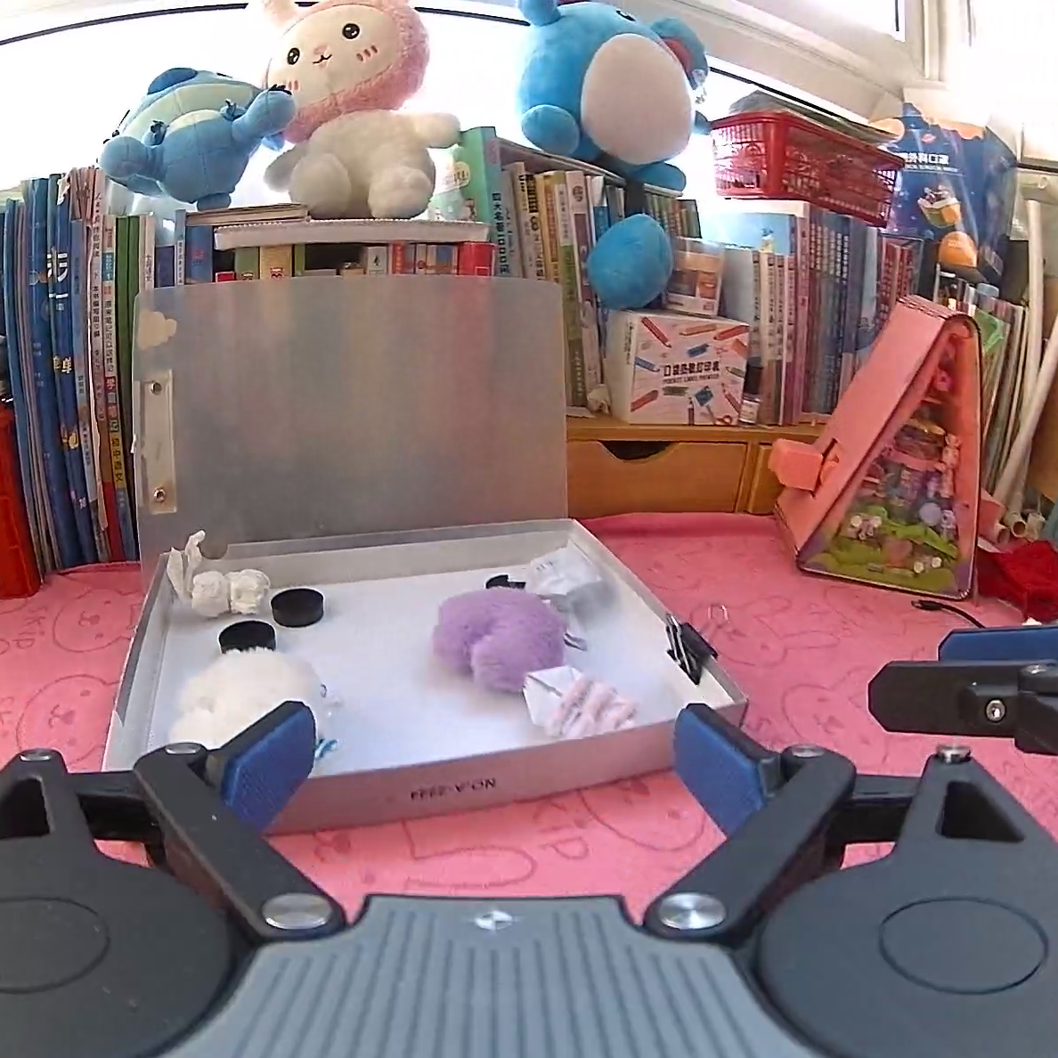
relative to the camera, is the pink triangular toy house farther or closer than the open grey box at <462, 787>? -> farther
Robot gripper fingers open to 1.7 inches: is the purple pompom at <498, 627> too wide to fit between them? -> yes
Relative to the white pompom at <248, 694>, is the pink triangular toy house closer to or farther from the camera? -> farther
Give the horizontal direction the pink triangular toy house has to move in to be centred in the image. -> left
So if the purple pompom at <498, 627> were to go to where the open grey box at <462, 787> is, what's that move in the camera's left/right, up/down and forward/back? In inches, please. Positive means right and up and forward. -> -0.6, -2.3, -3.6
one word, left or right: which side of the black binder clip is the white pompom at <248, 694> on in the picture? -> left
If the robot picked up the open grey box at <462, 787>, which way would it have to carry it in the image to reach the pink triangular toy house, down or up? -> up
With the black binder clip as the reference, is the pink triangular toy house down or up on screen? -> up
